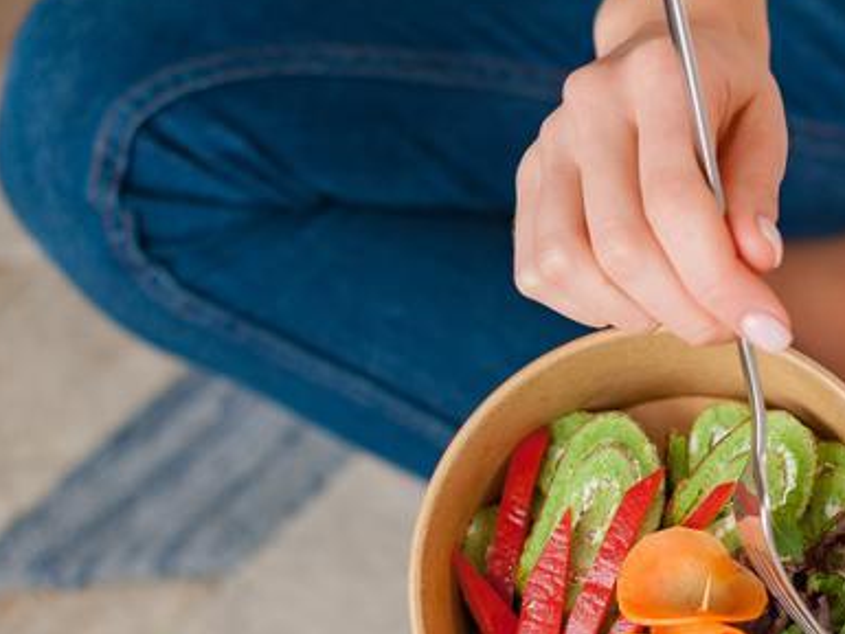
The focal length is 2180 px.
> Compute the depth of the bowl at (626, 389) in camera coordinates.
64.2 centimeters
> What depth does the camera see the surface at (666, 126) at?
59.3 centimeters
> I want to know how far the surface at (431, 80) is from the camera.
80.0 centimeters
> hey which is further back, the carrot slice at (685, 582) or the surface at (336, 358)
The surface at (336, 358)
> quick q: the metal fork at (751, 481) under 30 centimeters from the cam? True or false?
False
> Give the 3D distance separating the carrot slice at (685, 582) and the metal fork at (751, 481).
3.7 centimeters
